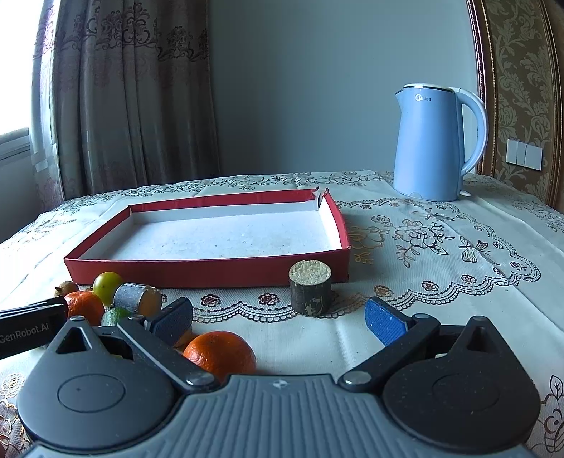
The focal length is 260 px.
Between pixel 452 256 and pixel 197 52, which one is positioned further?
pixel 197 52

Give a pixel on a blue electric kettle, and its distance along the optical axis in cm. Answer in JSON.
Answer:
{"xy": [430, 144], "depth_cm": 43.8}

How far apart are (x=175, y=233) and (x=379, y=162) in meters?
0.993

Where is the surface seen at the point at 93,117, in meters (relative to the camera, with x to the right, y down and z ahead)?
(-0.609, -0.367, 0.654)

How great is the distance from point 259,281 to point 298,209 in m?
0.191

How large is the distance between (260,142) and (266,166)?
127 mm

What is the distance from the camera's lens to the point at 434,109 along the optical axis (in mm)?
409

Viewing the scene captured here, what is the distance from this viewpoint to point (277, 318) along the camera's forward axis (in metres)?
0.207

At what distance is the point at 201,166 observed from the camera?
1323 millimetres

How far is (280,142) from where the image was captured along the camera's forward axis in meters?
1.228

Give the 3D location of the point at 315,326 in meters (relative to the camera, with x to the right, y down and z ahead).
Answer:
(0.026, 0.075, 0.196)

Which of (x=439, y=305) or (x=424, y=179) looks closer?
(x=439, y=305)

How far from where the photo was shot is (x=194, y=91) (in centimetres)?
117.2

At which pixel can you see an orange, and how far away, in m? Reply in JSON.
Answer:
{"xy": [221, 354], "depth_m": 0.132}

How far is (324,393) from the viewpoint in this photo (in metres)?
0.051

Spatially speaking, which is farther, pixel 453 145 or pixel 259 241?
pixel 453 145

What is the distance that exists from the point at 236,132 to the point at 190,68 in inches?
16.72

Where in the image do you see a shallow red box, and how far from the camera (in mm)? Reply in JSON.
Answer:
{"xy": [210, 271], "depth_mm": 231}

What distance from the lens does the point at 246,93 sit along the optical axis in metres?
1.192

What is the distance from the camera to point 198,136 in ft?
4.157

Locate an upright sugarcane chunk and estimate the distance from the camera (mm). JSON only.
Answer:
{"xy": [310, 293], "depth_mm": 198}
